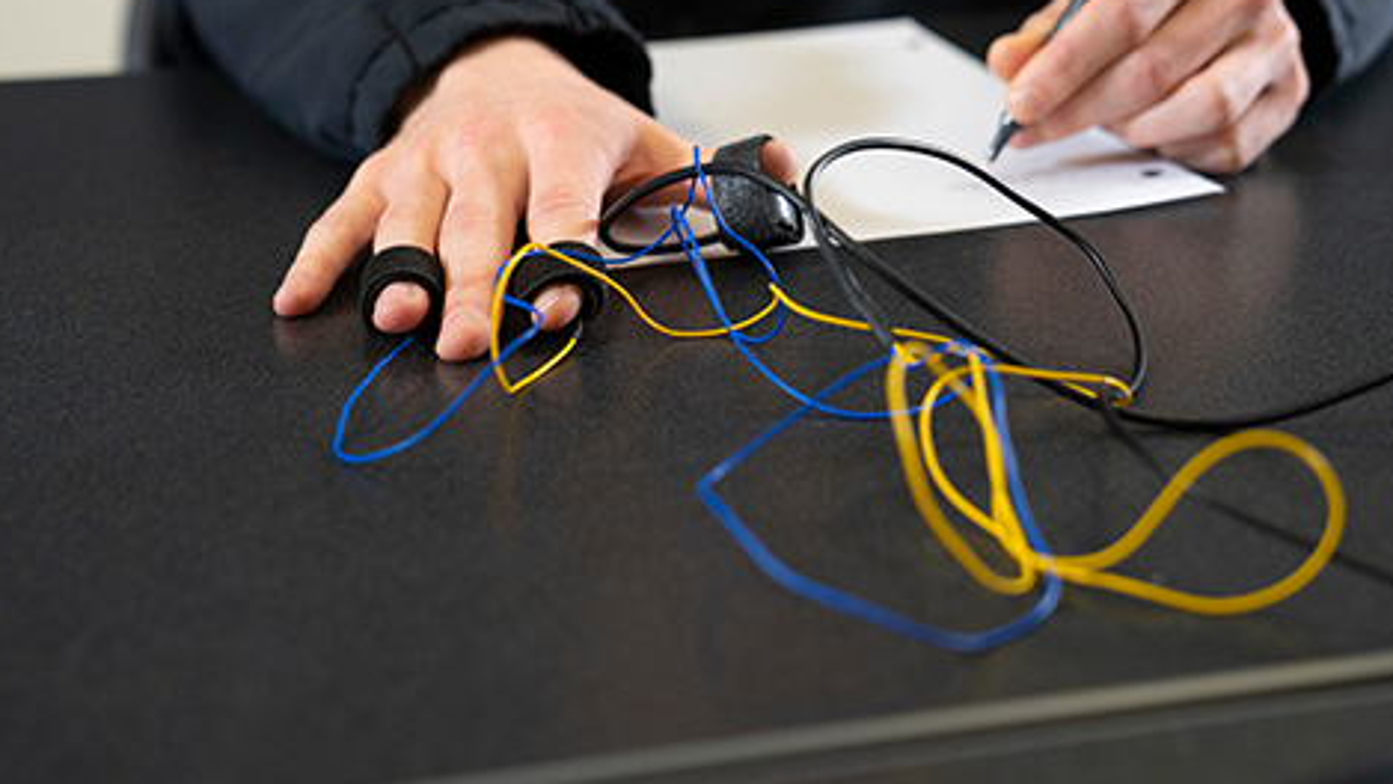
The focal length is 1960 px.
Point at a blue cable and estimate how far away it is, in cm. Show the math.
Pixel: (856, 601)
Edges: (708, 473), (1055, 601)
Apparent size = √((1055 - 708)² + (601 - 473)²) = 370 px
True size ≈ 7.8 cm
Depth = focal length × true size / apparent size = 1960 × 7.8 / 370 = 41.3 cm
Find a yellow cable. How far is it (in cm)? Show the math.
Pixel: (996, 473)
Edges: (497, 283), (1323, 568)
Apparent size = √((1323 - 497)² + (568 - 283)²) = 874 px
True size ≈ 19.7 cm
Depth = focal length × true size / apparent size = 1960 × 19.7 / 874 = 44.2 cm
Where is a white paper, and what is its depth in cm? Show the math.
Pixel: (898, 102)
Edges: (654, 60), (1219, 191)
Apparent size = √((1219 - 654)² + (191 - 60)²) = 580 px
True size ≈ 20.3 cm
Depth = focal length × true size / apparent size = 1960 × 20.3 / 580 = 68.6 cm
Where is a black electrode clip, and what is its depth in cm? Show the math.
Pixel: (752, 197)
Edges: (723, 147), (776, 247)
Apparent size = √((776 - 723)² + (247 - 147)²) = 113 px
True size ≈ 3.2 cm
Depth = focal length × true size / apparent size = 1960 × 3.2 / 113 = 55.5 cm
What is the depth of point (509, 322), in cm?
51.6
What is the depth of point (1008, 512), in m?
0.429
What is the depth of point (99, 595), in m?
0.414
